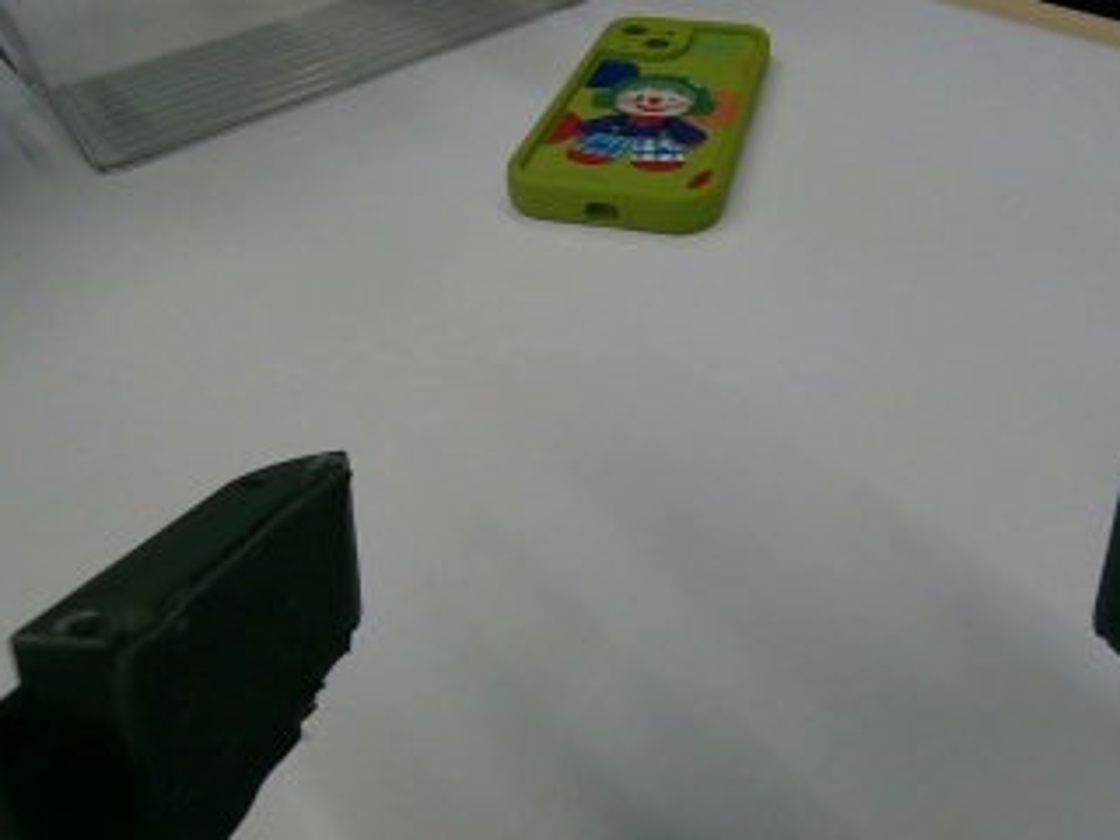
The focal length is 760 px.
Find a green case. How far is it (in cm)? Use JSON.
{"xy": [635, 120], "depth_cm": 28.7}
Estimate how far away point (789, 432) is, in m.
0.195
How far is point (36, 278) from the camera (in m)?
0.252
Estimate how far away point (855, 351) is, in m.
0.214
